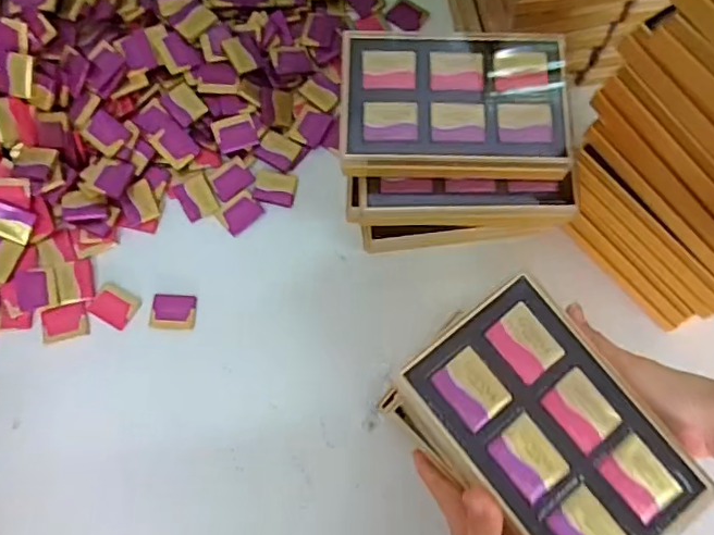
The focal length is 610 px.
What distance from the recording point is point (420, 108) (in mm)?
444

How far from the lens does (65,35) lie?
1.959ft

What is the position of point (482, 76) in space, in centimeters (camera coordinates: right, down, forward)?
(9.4, -14.3, 45.2)

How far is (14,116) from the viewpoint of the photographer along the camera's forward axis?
0.59 meters

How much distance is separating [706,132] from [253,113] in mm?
409

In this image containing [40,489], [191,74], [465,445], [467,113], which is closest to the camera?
[465,445]

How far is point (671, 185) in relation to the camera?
1.411 feet

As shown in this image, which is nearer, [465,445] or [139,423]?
[465,445]

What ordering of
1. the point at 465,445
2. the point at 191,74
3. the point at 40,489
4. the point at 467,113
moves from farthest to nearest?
the point at 191,74, the point at 40,489, the point at 467,113, the point at 465,445

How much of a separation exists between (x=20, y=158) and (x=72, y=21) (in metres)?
0.14

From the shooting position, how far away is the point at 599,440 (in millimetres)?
345

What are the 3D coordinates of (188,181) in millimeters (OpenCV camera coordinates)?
(-166, -86, 611)

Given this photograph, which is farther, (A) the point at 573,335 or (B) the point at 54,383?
(B) the point at 54,383

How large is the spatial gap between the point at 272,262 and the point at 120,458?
0.22 m

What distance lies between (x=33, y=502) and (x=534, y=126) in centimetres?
52.6

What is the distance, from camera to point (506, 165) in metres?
0.45

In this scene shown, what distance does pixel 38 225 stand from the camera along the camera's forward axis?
597 mm

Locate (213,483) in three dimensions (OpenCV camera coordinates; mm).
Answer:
(-126, 190, 549)

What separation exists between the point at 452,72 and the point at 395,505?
0.37 m

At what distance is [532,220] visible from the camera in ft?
1.56

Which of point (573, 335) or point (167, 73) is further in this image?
point (167, 73)

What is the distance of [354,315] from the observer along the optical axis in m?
0.57

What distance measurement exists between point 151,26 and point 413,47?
11.95 inches
